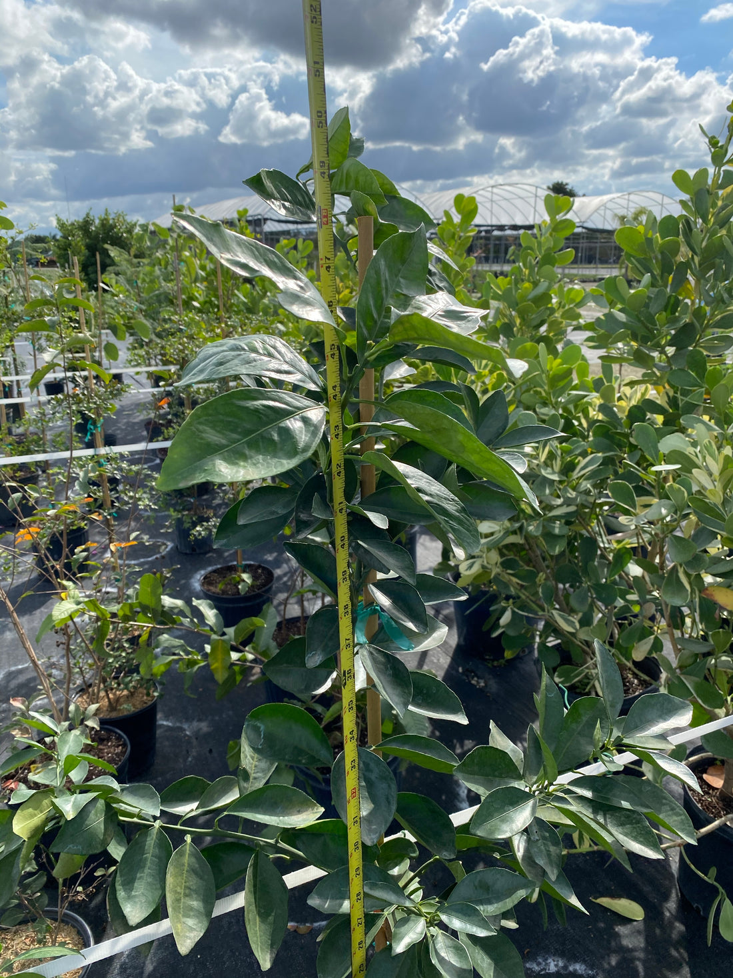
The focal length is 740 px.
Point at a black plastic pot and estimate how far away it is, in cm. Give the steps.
Location: (628, 701)
Edge pixels: (538, 674), (656, 682)
Size in pixels = sqrt((656 - 538)^2 + (682 - 674)^2) = 118 px
True size: about 22.7 cm
Depth = focal length * true size / size in pixels = 740 * 22.7 / 118 = 142.4 cm
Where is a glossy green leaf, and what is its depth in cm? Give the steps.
Location: (241, 438)
Edge pixels: (163, 464), (324, 411)
Size in pixels = sqrt((324 - 163)^2 + (464 - 411)^2) = 169 px
True size: about 12.5 cm
Depth = focal length * true size / size in pixels = 740 * 12.5 / 169 = 54.7 cm
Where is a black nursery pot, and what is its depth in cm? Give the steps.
Location: (475, 627)
Edge pixels: (469, 593), (484, 659)
Size in pixels = sqrt((484 - 469)^2 + (659 - 593)^2) = 68 px
True size: about 15.2 cm
Depth = focal length * true size / size in pixels = 740 * 15.2 / 68 = 165.4 cm
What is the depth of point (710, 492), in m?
0.955
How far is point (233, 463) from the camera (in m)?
0.542
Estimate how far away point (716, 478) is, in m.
0.961
